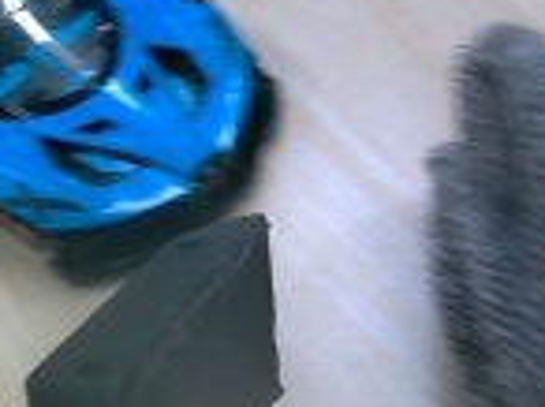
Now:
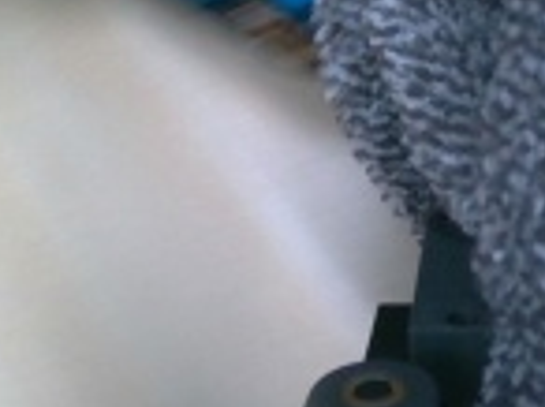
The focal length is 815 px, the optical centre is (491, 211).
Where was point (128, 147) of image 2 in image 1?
out of view
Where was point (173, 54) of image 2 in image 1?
out of view
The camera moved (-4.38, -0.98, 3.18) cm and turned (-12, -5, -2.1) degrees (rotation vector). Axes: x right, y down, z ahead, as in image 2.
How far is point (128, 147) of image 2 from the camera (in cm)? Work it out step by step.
Match in image 1: out of view, so can't triangulate
Estimated depth: about 15.0 cm
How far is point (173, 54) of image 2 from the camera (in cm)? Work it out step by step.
Match in image 1: out of view, so can't triangulate
Estimated depth: about 15.7 cm
